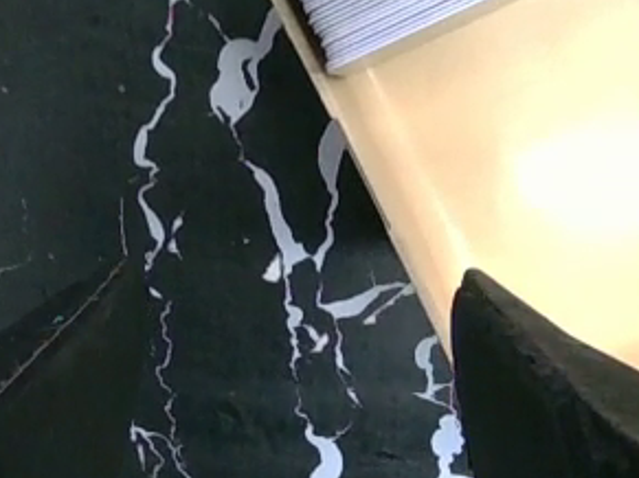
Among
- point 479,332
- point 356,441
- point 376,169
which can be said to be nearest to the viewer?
point 479,332

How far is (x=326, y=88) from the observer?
159mm

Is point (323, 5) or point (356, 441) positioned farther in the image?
point (356, 441)

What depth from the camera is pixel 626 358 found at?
22.0 centimetres

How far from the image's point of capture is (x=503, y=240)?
0.696 ft

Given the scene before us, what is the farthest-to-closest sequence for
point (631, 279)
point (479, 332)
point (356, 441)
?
point (356, 441), point (631, 279), point (479, 332)

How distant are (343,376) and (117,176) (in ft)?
0.257

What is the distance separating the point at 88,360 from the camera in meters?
0.113

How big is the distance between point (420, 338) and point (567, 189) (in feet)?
0.176

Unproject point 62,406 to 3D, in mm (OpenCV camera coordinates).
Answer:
(-30, 20, 102)

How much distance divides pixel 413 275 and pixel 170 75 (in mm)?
76

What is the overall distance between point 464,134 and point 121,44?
0.085 m

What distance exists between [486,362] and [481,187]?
93 mm

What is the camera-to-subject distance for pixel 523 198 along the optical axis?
8.17 inches

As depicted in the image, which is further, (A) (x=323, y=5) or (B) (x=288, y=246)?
(B) (x=288, y=246)

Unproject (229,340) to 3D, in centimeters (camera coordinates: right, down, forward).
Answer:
(-2.4, 2.6, 22.8)

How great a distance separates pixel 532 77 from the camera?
0.646 ft

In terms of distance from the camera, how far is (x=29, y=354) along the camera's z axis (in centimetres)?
10.1

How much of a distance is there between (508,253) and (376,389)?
51 mm

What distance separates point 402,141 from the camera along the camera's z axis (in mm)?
203

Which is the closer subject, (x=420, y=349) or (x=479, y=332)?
(x=479, y=332)

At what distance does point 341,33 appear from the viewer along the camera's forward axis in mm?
143

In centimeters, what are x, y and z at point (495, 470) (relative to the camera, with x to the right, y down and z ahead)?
(2.3, 3.0, 11.7)
